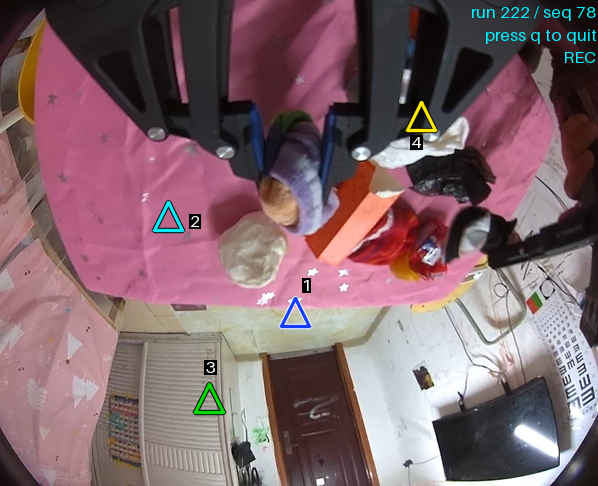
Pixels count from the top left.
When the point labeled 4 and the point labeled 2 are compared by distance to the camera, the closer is the point labeled 4.
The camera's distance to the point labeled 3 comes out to 139.8 cm.
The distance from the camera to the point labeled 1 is 176.0 cm.
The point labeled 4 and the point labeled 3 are 190.6 cm apart.
